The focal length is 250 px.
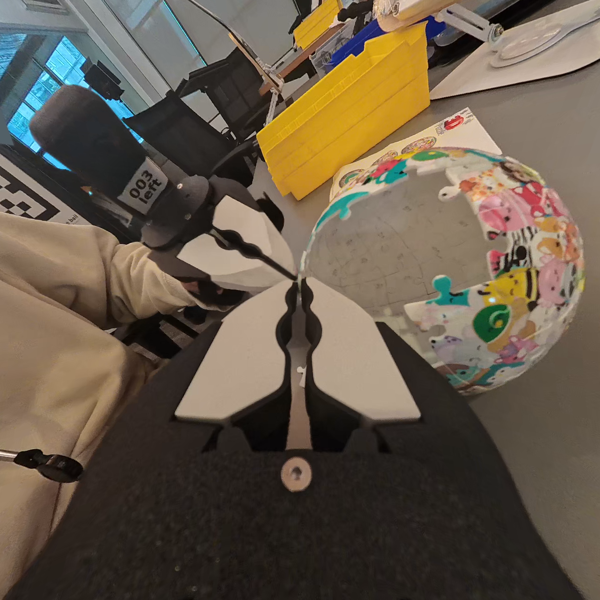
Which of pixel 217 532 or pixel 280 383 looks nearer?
pixel 217 532

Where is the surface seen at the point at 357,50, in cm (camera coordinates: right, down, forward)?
(15.3, -66.4, 67.0)

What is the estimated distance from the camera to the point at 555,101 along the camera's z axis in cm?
26.9

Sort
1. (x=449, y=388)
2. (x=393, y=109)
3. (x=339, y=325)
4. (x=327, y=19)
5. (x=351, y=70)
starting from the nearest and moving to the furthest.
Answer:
(x=449, y=388) → (x=339, y=325) → (x=393, y=109) → (x=351, y=70) → (x=327, y=19)

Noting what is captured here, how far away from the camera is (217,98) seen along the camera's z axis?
5.345 feet

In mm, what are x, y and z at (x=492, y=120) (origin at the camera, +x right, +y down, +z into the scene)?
(235, -219, 307)

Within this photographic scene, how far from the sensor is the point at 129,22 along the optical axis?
369.4cm

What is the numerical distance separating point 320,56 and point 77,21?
15.220 ft

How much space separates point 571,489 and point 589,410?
1.57 inches

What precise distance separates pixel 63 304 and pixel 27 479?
218 mm

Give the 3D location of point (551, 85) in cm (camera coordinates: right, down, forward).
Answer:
(28.6, -24.5, 28.7)

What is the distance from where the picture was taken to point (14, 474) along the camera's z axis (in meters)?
0.245

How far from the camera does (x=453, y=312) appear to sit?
0.089 m

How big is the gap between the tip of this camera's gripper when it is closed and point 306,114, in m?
0.564

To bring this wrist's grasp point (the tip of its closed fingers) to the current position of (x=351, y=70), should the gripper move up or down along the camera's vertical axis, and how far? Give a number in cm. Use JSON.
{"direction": "up", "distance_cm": 46.2}

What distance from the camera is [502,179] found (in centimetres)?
9.0

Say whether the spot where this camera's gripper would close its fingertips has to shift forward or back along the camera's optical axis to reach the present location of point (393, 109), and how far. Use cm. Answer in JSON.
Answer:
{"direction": "forward", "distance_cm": 26.2}

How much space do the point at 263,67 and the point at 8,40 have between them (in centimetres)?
454.7

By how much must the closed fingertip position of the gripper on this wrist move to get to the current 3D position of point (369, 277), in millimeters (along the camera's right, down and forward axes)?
(30, 0, -36)

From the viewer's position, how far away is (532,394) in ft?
0.465

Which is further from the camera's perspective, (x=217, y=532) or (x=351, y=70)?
(x=351, y=70)

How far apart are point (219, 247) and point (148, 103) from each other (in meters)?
5.549

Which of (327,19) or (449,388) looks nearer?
(449,388)

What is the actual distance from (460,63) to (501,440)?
2.014ft

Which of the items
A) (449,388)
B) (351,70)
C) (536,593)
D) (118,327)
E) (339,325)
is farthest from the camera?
(351,70)

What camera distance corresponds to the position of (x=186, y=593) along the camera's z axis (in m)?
0.036

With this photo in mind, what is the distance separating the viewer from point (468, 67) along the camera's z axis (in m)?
0.416
